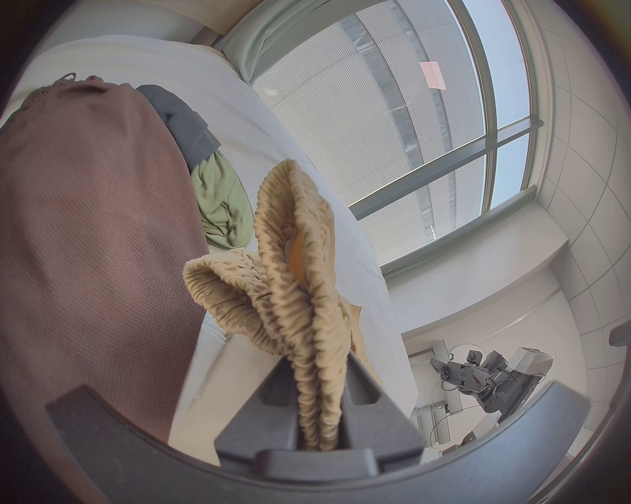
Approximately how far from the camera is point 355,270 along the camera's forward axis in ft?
2.216

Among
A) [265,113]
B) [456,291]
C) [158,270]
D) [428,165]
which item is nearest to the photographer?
[158,270]

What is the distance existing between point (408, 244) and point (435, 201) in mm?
667

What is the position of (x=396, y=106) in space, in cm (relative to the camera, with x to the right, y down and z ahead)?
(57.3, -103.4, 89.6)

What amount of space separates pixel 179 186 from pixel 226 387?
0.204 m

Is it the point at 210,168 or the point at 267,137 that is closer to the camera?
the point at 210,168

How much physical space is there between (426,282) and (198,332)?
7.454ft

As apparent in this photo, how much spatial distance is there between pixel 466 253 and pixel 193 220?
2.466 m

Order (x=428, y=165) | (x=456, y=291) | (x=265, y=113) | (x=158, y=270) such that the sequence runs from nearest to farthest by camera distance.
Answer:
(x=158, y=270), (x=265, y=113), (x=428, y=165), (x=456, y=291)

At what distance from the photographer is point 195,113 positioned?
0.534 feet

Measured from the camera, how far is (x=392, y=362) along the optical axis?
596 mm

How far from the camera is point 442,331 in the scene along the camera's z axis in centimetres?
191.7

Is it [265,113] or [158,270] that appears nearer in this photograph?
[158,270]

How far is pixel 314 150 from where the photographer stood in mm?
1130

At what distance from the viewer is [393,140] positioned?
43.79 inches

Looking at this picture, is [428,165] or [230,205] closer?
[230,205]

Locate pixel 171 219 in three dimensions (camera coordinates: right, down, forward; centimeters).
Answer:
(-12.6, -2.9, 12.0)

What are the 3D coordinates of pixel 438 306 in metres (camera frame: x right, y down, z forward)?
(1.428, 0.629, 1.664)

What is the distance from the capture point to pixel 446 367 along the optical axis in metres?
0.292

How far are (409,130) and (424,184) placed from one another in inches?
18.88

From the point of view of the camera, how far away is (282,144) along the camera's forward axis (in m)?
0.578

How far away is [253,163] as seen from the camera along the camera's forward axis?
0.344 meters

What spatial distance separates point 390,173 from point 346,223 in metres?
0.814
